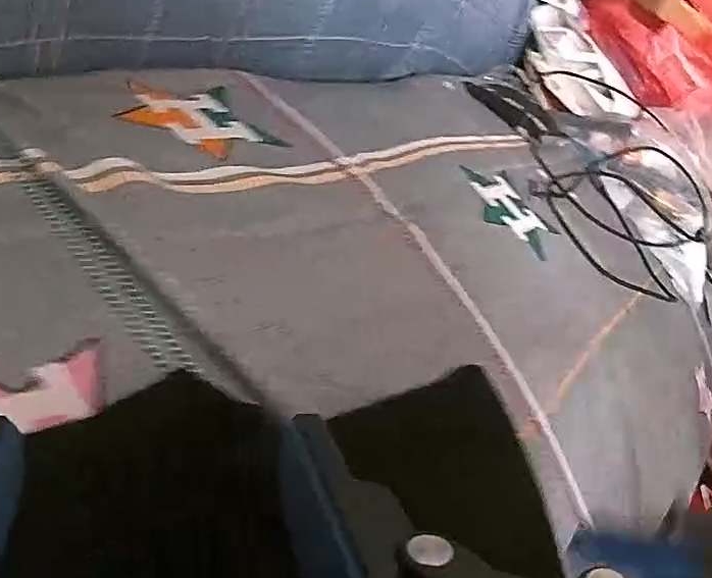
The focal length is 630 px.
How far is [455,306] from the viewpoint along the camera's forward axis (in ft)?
1.236

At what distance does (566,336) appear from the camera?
442 millimetres

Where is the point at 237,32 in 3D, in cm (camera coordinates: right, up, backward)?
(-7.6, 18.0, -41.1)

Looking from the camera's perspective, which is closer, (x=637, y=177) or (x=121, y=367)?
(x=121, y=367)

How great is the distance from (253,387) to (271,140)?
18.9cm

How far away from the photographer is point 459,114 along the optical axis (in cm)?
59.1

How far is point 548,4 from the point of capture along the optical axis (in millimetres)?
745

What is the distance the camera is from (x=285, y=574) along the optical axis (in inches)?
7.69

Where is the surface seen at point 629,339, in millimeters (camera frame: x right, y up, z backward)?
(244, -44, -513)

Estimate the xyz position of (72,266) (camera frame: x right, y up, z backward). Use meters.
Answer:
(-0.115, 0.009, -0.238)

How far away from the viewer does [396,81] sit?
584mm

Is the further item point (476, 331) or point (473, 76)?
point (473, 76)

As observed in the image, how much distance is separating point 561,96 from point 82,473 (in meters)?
0.708

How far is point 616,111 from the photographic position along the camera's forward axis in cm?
70.7

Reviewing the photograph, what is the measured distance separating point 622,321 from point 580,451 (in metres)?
0.185

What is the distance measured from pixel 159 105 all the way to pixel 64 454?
24.3 centimetres

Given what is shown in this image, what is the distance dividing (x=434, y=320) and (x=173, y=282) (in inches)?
6.20

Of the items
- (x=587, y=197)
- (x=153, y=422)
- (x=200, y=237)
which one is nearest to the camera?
(x=153, y=422)

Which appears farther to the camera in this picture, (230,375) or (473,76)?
(473,76)

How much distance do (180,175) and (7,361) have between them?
0.488ft

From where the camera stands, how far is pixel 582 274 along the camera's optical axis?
1.702ft

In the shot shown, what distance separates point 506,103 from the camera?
65.6 centimetres

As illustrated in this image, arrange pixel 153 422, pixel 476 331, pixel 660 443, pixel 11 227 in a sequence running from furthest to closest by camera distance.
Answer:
pixel 660 443
pixel 476 331
pixel 11 227
pixel 153 422
